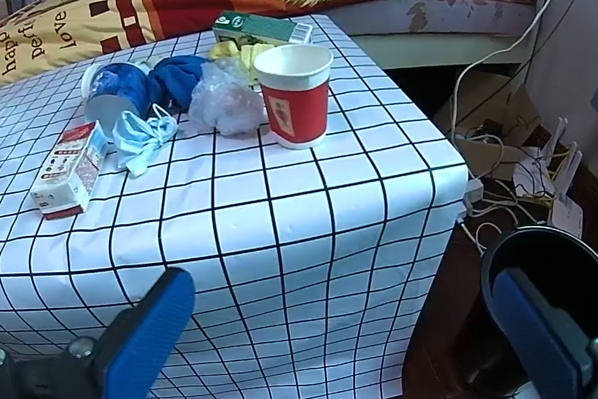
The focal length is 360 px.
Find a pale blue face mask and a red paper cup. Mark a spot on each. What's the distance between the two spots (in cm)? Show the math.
Pale blue face mask: pixel (141, 136), depth: about 30.7 cm
Red paper cup: pixel (295, 95), depth: about 28.4 cm
Offset across the image: about 16.0 cm
Depth offset = 30.7 - 28.4 = 2.3 cm
Distance = sqrt(offset across the image^2 + depth offset^2) = sqrt(16.0^2 + 2.3^2) = 16.2 cm
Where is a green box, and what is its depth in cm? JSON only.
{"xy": [263, 29], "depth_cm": 42.2}
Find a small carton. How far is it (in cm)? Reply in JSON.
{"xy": [69, 174], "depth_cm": 24.4}
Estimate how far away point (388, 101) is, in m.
0.40
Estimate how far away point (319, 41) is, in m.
0.56
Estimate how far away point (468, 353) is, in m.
0.51
